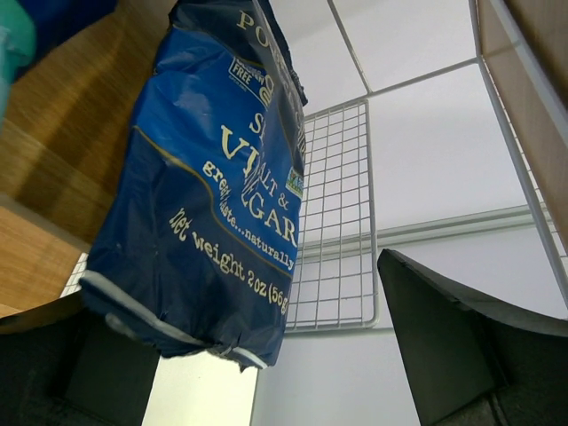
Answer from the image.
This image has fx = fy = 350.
The left-right offset of the larger blue bag @ [192, 257] with respect to the end effector is 1 inch to the left.
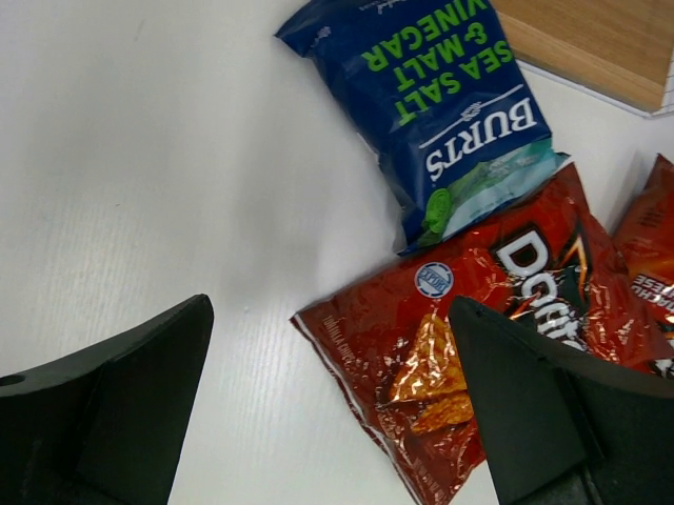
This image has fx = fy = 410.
The left-right offset of the larger blue bag @ [424, 74] with respect to the end effector is 2 inches to the right.
